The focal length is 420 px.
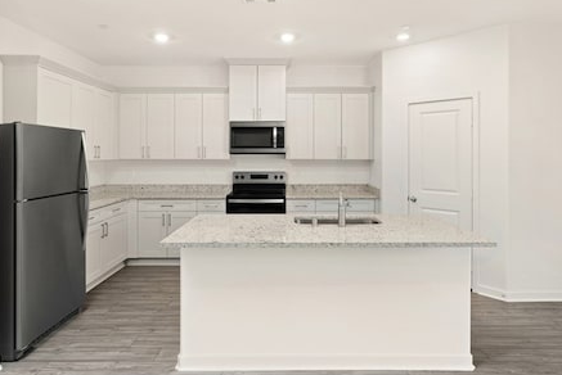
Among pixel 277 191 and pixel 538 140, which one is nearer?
pixel 538 140

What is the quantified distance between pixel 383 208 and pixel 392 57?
173cm

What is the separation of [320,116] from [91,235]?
9.84 feet

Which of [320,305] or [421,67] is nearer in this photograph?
[320,305]

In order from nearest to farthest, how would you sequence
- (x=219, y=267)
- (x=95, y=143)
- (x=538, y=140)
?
(x=219, y=267) < (x=538, y=140) < (x=95, y=143)

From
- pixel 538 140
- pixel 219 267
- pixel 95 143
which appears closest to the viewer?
pixel 219 267

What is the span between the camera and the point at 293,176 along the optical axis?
5730 mm

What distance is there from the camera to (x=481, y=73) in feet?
13.0

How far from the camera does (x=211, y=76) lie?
5.59 metres

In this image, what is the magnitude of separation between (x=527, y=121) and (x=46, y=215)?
13.5 ft

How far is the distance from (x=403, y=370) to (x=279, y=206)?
8.89 feet

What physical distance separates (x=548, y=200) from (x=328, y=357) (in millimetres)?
2627

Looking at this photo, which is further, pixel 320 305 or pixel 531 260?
pixel 531 260

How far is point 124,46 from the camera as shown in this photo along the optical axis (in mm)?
4616

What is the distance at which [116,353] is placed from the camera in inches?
118

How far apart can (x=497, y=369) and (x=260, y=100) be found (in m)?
3.75

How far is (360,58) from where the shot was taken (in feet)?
16.8

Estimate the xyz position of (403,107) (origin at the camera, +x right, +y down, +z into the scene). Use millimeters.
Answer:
(1357, -898, 4608)

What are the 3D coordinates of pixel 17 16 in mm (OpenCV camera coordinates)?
(-2279, -1488, 3565)

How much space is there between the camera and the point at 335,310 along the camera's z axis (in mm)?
2770

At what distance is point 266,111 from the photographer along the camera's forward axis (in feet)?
17.3

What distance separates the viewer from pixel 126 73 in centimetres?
561

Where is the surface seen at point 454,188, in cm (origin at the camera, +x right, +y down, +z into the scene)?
(176, 0, 427)
